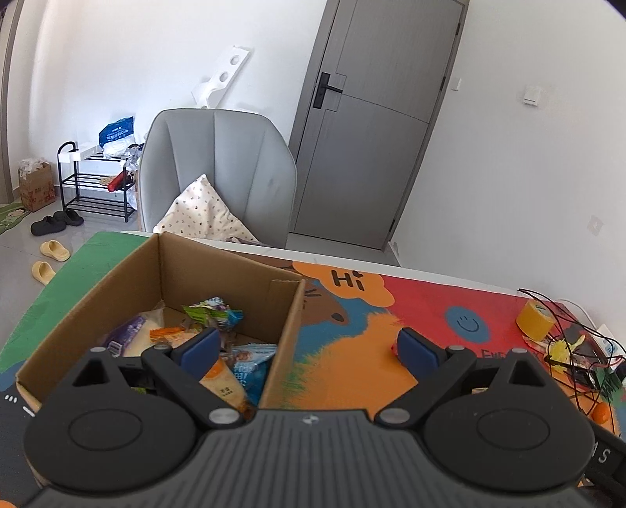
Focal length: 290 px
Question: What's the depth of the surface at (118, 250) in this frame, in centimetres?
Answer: 36.1

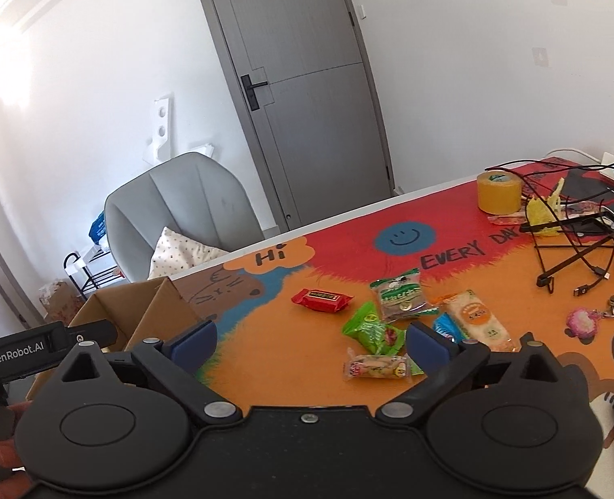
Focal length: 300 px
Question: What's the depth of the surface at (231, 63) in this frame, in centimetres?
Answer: 145.7

